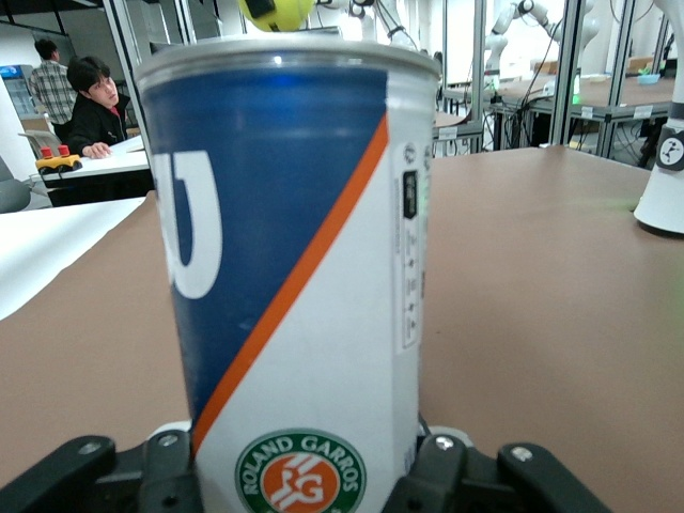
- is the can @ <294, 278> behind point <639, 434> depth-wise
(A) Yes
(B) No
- B
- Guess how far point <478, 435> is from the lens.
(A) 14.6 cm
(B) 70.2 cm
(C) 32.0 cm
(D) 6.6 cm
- C
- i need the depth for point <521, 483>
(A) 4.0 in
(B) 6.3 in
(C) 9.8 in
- A
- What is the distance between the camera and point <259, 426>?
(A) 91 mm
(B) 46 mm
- A
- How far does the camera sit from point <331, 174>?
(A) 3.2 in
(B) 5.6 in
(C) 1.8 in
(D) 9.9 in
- A
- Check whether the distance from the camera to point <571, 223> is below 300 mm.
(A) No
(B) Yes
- A
